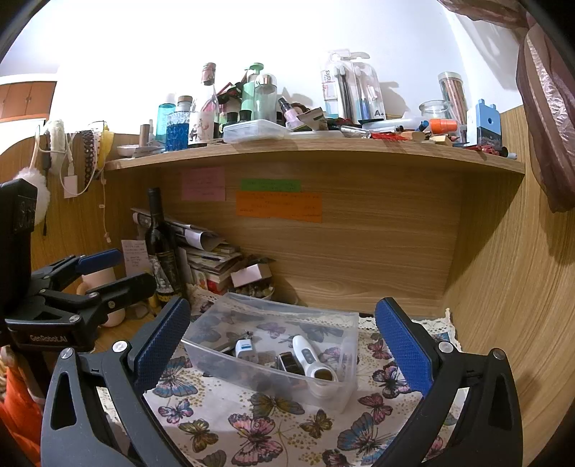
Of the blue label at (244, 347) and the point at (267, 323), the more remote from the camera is the point at (267, 323).
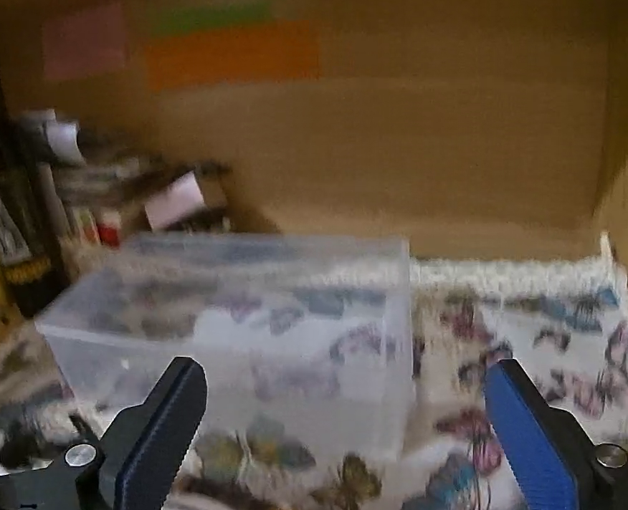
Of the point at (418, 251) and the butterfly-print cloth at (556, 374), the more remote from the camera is the point at (418, 251).
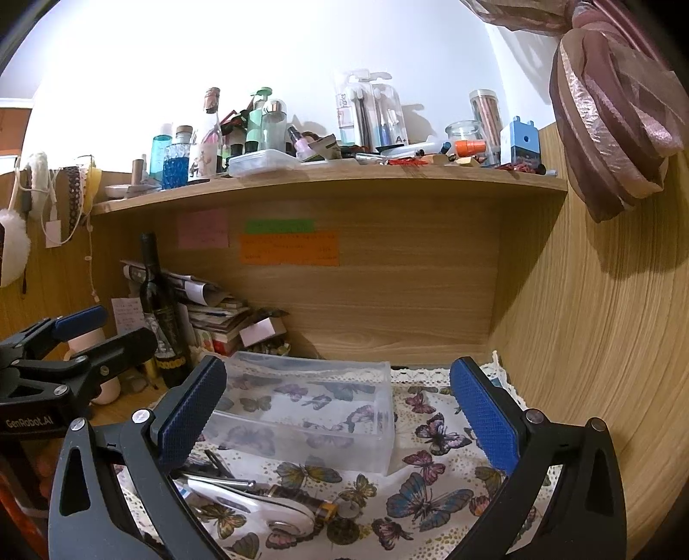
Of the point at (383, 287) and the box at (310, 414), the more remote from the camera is the point at (383, 287).
